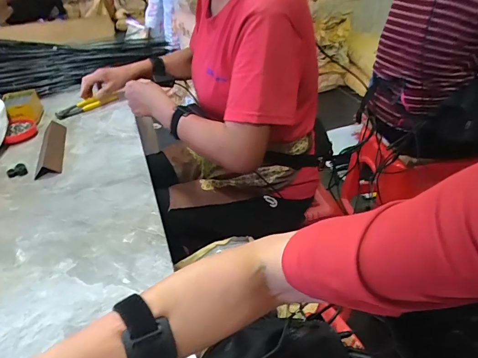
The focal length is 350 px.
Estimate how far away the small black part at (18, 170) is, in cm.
70.5
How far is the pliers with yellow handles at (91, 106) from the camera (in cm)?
93.7
